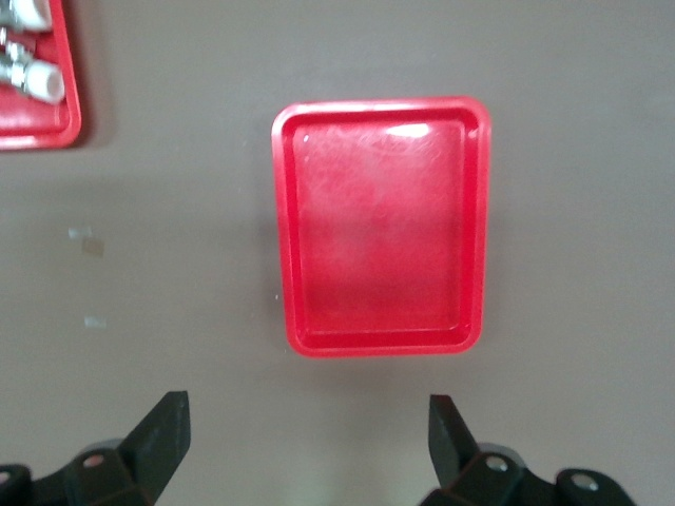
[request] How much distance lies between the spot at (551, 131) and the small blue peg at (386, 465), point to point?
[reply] I'd need a view that shows the small blue peg, and this one doesn't.
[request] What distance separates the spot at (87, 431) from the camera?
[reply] approximately 63.3 cm
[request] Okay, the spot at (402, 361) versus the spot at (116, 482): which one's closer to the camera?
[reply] the spot at (116, 482)
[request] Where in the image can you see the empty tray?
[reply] (380, 242)
